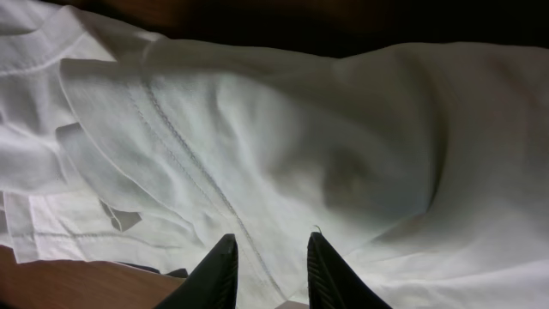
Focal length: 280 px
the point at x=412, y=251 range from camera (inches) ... 4.8
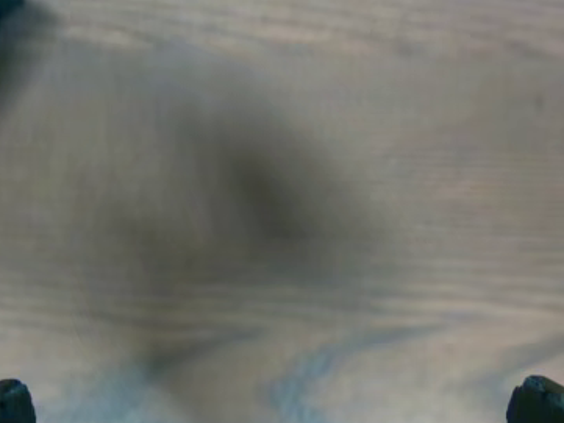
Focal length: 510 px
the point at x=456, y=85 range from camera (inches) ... 13.4
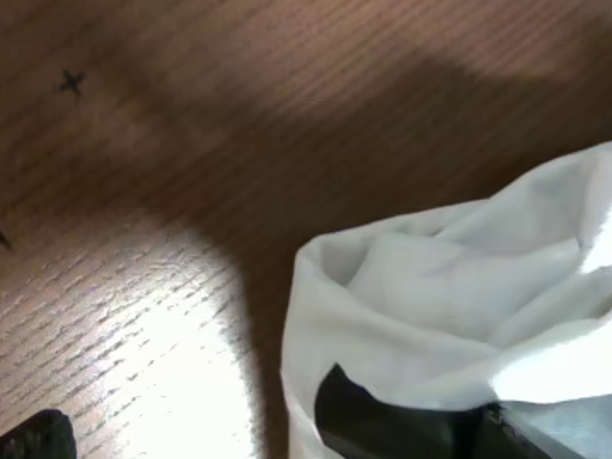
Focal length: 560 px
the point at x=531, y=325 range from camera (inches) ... 4.3
